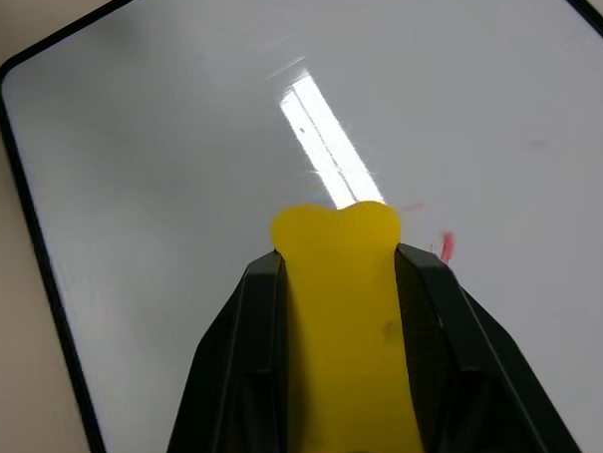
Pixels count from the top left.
Query: How far off is the eraser at (346, 286) from whoever took this picture in centimeters?
Result: About 9.1 cm.
Query: Which one is deeper in the image, pixel (405, 436) or pixel (434, 242)?
Result: Pixel (434, 242).
Query: Work out which of pixel (93, 441) and pixel (381, 370) is closer to the camera.
Result: Pixel (381, 370).
Query: Looking at this photo, what's the depth of pixel (301, 191) in centimeters?
Result: About 14.0 cm.
Query: Do you think pixel (118, 11) or pixel (282, 449) is closer to the camera?
Result: Pixel (282, 449).
